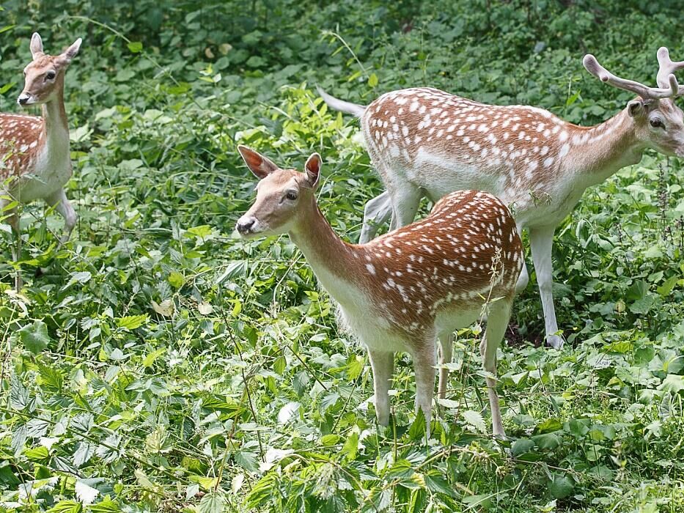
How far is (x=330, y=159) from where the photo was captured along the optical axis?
27.2 ft

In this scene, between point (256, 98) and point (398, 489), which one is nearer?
point (398, 489)

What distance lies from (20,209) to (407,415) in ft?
10.8

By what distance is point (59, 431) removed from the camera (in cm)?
443

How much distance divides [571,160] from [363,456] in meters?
2.54

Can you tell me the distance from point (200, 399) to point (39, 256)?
2.39 m

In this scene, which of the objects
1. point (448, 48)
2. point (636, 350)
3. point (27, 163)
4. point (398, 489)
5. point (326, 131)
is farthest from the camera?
point (448, 48)

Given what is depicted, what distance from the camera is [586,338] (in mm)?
6595

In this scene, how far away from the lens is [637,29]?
35.4ft

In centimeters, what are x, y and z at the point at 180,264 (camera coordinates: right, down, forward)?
(-100, 5, 681)

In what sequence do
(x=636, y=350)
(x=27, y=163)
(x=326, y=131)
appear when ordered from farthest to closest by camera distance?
1. (x=326, y=131)
2. (x=27, y=163)
3. (x=636, y=350)

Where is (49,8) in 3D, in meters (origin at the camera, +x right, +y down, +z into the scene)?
(-3.07, -2.60, 11.47)

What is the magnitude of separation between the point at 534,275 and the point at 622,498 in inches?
109

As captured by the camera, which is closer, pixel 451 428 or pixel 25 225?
pixel 451 428

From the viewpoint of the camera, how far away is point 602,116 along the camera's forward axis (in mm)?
9187

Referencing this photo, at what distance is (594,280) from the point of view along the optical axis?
6.93m

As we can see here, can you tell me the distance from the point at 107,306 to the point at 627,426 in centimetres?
311

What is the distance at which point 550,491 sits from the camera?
4.72m

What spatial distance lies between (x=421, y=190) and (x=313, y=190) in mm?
2492

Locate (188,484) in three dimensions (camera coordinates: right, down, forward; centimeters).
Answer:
(-65, 97, 467)

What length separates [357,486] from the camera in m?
3.87

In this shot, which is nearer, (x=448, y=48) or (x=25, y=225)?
(x=25, y=225)

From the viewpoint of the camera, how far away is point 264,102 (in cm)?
977
